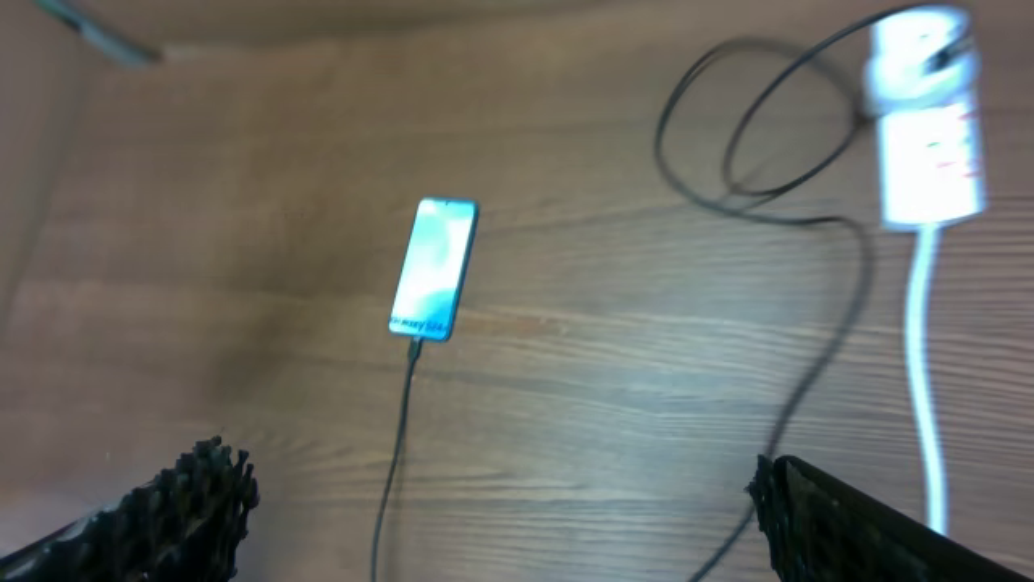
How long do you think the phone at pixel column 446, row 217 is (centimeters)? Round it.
About 16 centimeters
